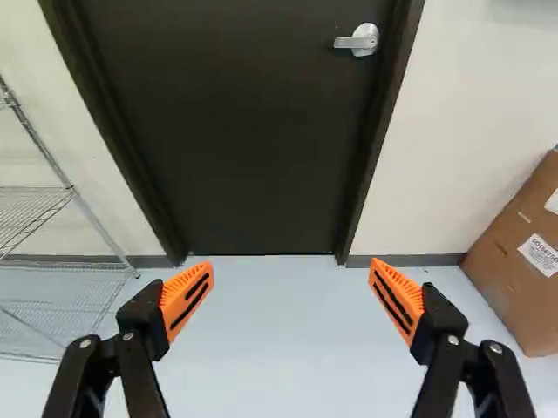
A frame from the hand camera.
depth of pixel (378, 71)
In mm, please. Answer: 656 millimetres.
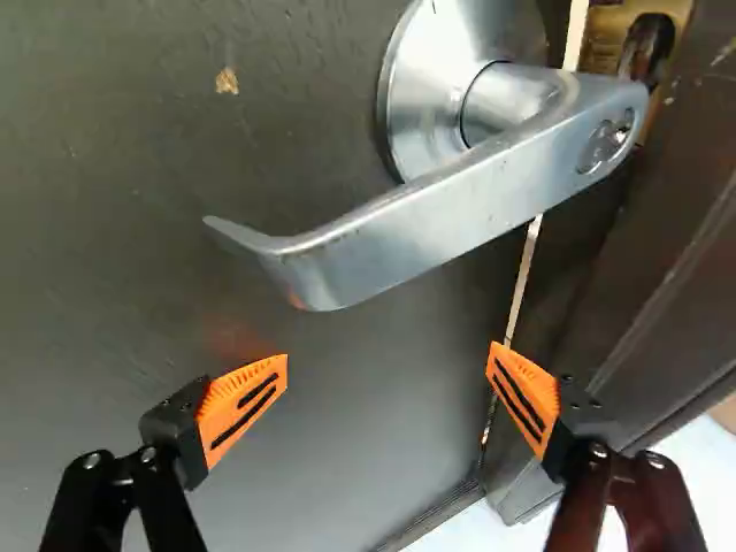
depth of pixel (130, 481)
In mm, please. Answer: 94 millimetres.
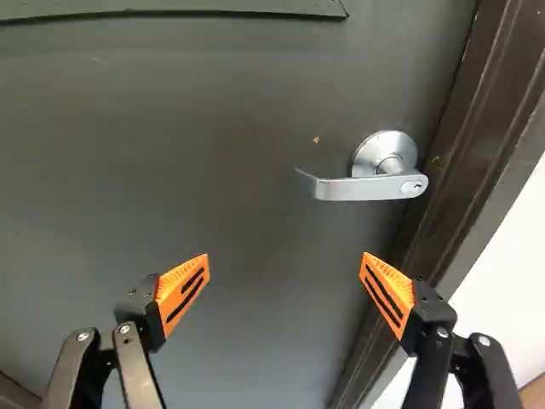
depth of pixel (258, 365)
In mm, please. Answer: 526 millimetres.
